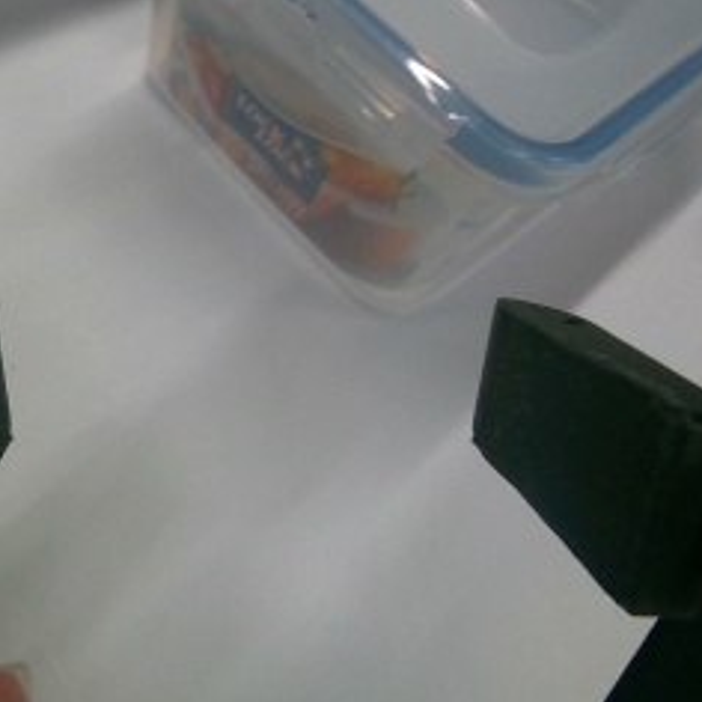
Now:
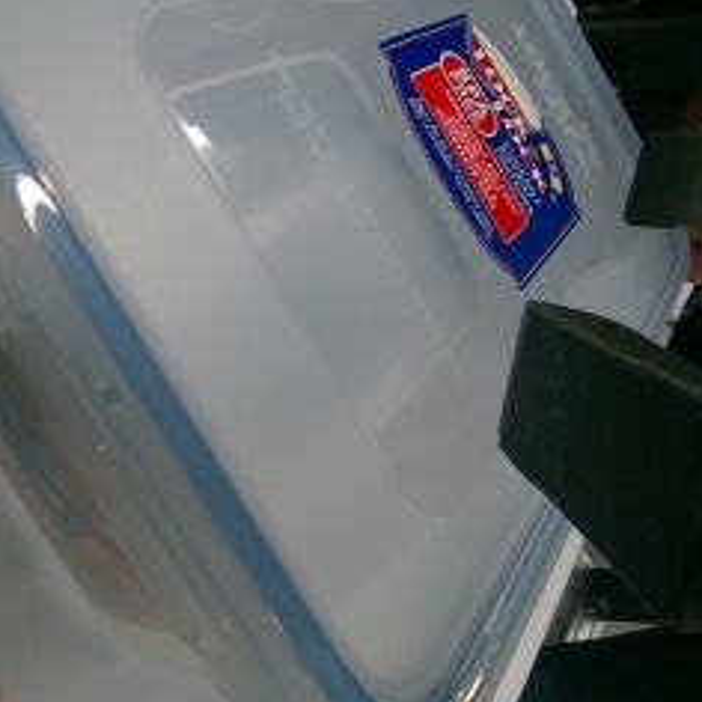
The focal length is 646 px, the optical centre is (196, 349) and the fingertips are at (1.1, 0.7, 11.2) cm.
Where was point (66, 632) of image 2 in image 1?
[322, 299]
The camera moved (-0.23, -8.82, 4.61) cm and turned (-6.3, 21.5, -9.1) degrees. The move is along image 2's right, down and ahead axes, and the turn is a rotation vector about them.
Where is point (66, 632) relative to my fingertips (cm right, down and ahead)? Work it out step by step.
Same point in image 1: (322, 299)
Lens distortion: small
Without the rotation = (322, 299) rotated by (6.3, -21.5, 9.1) degrees = (90, 228)
Parallax in y = 228 − 632 = -404 px
Pixels from centre = 228 − 349 = -121 px
Depth = (focal length × move down − pixels from centre × move ahead) / parallax = (646 × (-8.82) − (-121) × 4.61) / (-404) = (-5697.72 − (-557.81)) / (-404) = -5139.91 / (-404) = 12.7 cm
Right of the camera = (x − centre x) × depth / focal length = (66 − 196) × 12.7 / 646 = -2.6 cm
Down from the camera = (y − centre y) × depth / focal length = (632 − 349) × 12.7 / 646 = 5.6 cm
From the fingertips = (right, down, depth) − fingertips = (-2.6, 5.6, 12.7) − (1.1, 0.7, 11.2) = (-3.7, 4.9, 1.5) cm
Between the fingers? no
